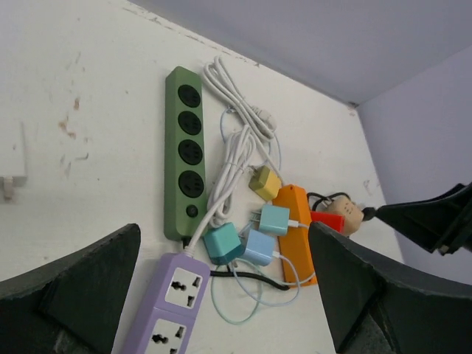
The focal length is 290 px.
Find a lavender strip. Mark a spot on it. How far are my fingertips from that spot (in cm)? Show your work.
Where the fingertips would meet: at (224, 227), depth ≈ 14.8 cm
Lavender strip: at (166, 310), depth ≈ 27.5 cm
Forward = object depth − fingertip depth = 27.5 − 14.8 = 12.7 cm
Right of the fingertips ≈ -6.4 cm
Down from the fingertips ≈ 10.2 cm
Total distance = √(forward² + right² + down²) = √(12.7² + (-6.4)² + 10.2²) = 17.5 cm
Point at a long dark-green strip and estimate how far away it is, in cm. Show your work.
Position in the image: (184, 155)
Opposite edges: (164, 153), (203, 153)
Size in pixels = 203 − 164 = 39 px
Real size ≈ 5.1 cm
Distance from the camera = focal length × real size ÷ size in pixels = 290 × 5.1 ÷ 39 = 37.9 cm
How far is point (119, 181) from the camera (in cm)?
33.3
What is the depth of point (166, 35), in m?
0.46
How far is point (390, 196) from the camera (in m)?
0.86
